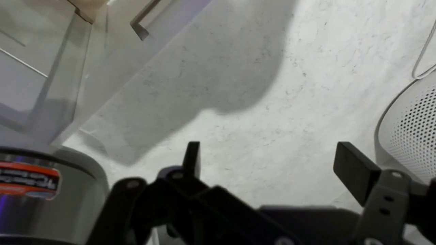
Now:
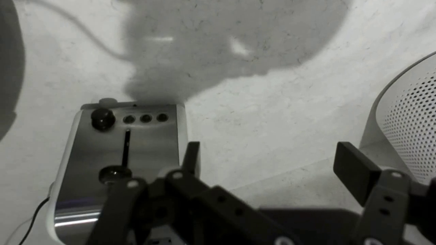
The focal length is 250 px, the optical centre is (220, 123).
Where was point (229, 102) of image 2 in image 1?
[260, 175]
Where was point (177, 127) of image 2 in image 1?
hidden
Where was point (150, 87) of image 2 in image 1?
hidden
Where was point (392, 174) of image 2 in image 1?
on the gripper
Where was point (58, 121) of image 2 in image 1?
hidden
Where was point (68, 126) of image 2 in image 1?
hidden
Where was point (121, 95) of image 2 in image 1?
hidden
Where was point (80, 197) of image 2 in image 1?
out of view
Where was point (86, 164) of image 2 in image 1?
out of view
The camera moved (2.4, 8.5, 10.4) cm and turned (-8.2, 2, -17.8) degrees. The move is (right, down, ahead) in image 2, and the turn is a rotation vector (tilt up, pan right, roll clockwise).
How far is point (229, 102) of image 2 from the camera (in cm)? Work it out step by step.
Same point in image 1: (260, 175)
Lens distortion: small
Corrected for the turn = (260, 175) rotated by (8.2, -2, 17.8) degrees = (239, 147)
Disparity in y = 147 - 102 = 45 px
Pixels from centre = 147 - 123 = 24 px
Depth = (focal length · move down - pixels from centre · move ahead) / disparity = (250 · 8.5 - 24 · 10.4) / 45 = (2125 - 249.6) / 45 = 1875.4 / 45 = 41.7 cm
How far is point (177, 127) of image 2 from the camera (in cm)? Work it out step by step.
Same point in image 1: hidden, so can't triangulate
Estimated depth ≈ 33.8 cm
